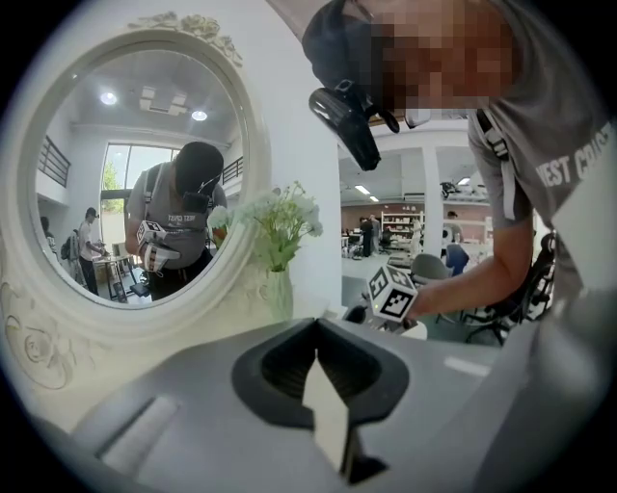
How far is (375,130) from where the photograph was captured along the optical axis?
186.2cm

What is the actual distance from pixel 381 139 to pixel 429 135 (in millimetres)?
757

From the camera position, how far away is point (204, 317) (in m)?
0.22

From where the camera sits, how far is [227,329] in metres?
0.24

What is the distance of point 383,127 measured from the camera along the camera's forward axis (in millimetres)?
1792

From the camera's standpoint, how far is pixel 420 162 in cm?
204.6

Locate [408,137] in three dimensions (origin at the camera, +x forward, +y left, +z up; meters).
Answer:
(1.668, -1.464, 1.670)

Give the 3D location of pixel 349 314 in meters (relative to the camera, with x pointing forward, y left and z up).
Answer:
(0.321, -0.089, -0.159)

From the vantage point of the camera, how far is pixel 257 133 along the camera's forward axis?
0.30 meters

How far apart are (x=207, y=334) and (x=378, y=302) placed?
12.48 inches

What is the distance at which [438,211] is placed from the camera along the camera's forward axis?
173.4cm

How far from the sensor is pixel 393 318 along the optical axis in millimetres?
232

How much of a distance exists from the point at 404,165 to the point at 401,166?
0.07 m

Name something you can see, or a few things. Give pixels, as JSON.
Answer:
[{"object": "oval mirror", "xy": [135, 174]}]

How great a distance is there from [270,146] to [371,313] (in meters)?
0.46
